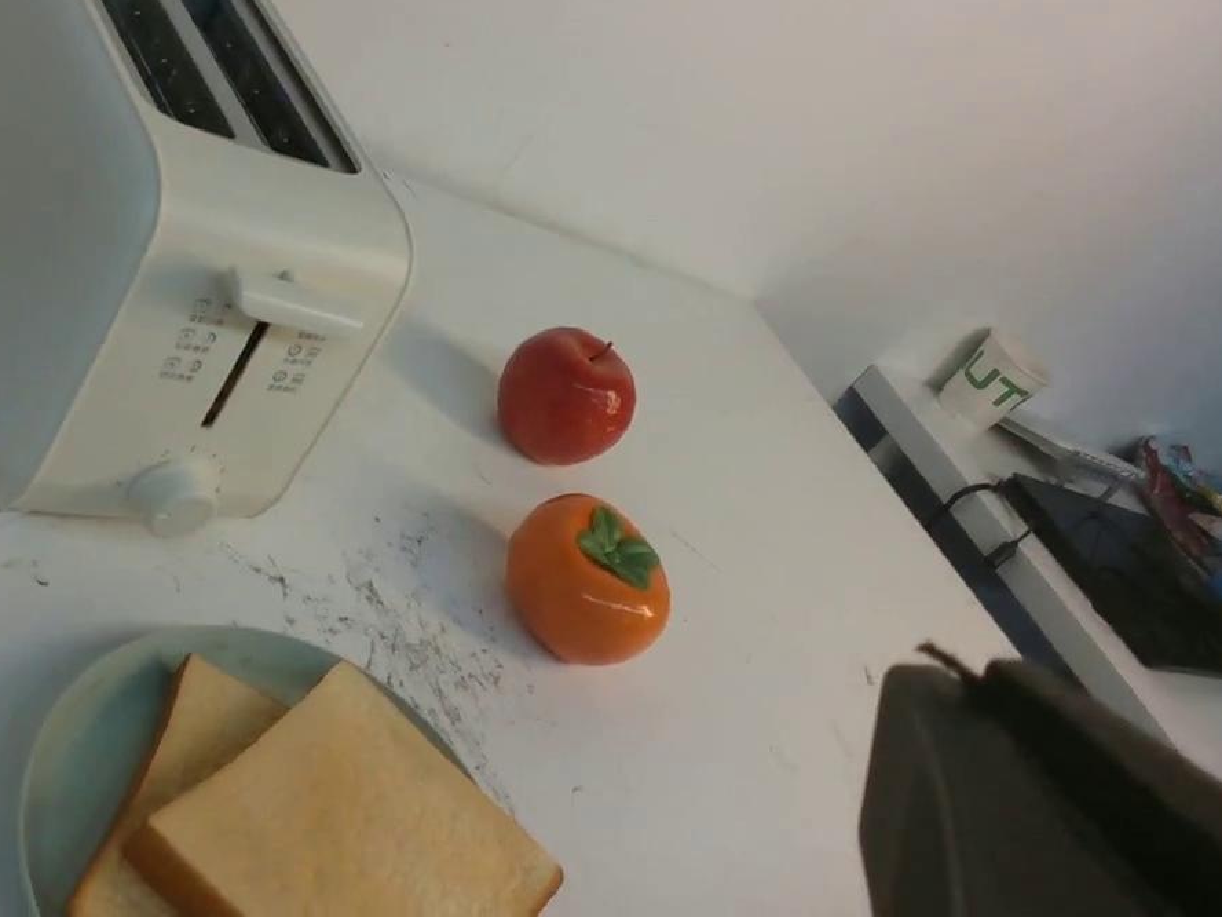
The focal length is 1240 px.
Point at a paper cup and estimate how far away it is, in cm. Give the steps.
Pixel: (985, 379)
Edges: (963, 420), (1022, 351)
Size in pixels = sqrt((1022 - 963)^2 + (420 - 351)^2) = 91 px
Real size ≈ 9.4 cm
Distance from the camera = focal length * real size / size in pixels = 1240 * 9.4 / 91 = 128.1 cm
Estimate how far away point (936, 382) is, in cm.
137.8
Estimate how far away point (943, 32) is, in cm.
103.1
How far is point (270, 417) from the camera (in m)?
0.472
